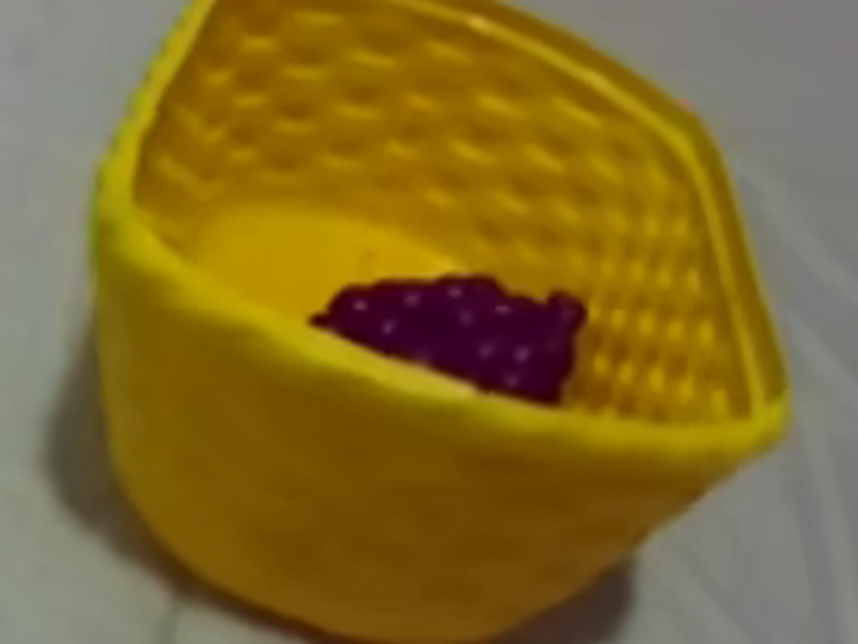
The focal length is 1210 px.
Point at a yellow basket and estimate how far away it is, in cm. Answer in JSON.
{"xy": [379, 134], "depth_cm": 43.3}
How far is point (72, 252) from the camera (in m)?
0.400
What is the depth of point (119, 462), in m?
0.314
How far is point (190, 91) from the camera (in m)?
0.353
